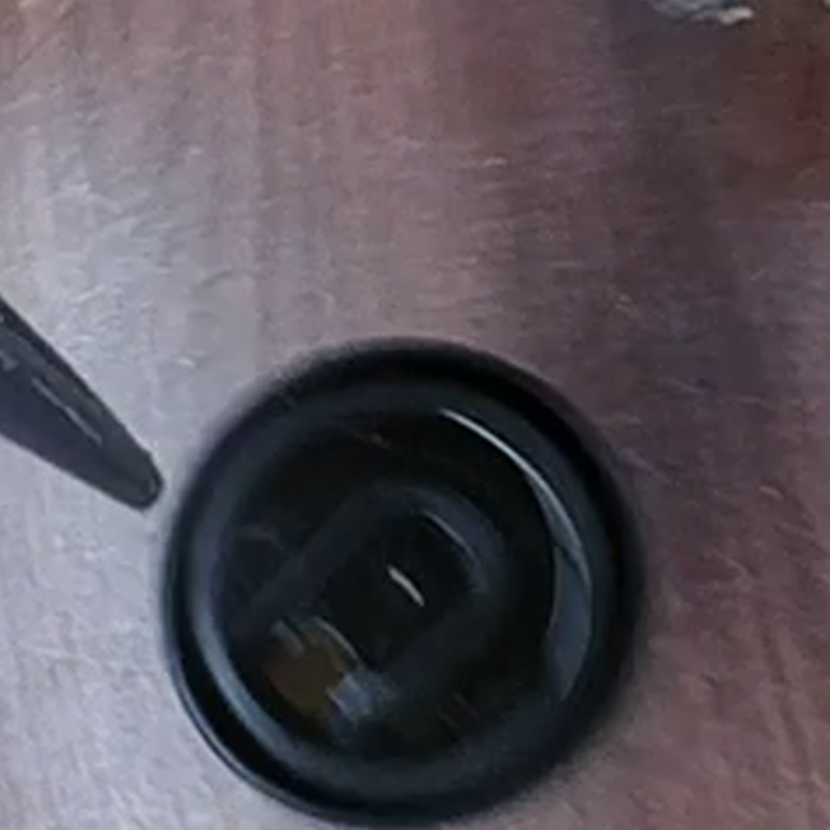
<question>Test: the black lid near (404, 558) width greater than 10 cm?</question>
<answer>no</answer>
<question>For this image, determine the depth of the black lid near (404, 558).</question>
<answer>7.8 in</answer>
